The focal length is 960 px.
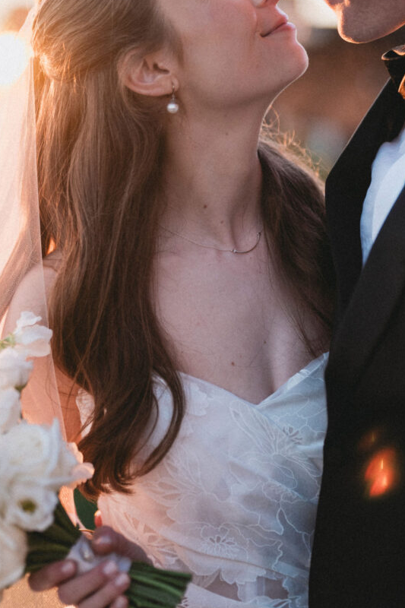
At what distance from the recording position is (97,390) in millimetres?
2527

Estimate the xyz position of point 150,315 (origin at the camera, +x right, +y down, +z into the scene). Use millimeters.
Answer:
(-144, 32, 2634)

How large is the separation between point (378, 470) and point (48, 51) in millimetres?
1697

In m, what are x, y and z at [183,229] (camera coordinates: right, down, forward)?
(-0.06, -0.23, 2.92)

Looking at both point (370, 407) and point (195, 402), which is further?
point (195, 402)

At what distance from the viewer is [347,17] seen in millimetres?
2459

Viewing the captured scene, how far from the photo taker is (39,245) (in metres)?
2.70

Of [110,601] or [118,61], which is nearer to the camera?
[110,601]

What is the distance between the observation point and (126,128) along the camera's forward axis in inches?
115

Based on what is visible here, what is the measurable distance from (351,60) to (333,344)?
18883 mm

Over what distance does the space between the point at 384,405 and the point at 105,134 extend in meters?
1.36

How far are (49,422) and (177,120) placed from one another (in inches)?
40.0

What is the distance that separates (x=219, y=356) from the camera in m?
2.61

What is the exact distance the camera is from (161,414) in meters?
2.46

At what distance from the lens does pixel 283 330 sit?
107 inches

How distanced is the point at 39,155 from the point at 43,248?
0.33 meters

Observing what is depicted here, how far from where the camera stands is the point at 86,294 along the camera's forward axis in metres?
2.65

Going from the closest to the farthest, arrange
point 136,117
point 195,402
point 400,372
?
point 400,372 → point 195,402 → point 136,117

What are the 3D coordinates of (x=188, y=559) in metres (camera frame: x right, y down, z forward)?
(-0.04, 0.65, 2.48)

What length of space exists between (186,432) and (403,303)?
0.75 m

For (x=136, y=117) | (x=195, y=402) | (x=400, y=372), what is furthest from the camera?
(x=136, y=117)

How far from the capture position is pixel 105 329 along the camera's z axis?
2.60 metres

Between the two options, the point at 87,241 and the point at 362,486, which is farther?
the point at 87,241
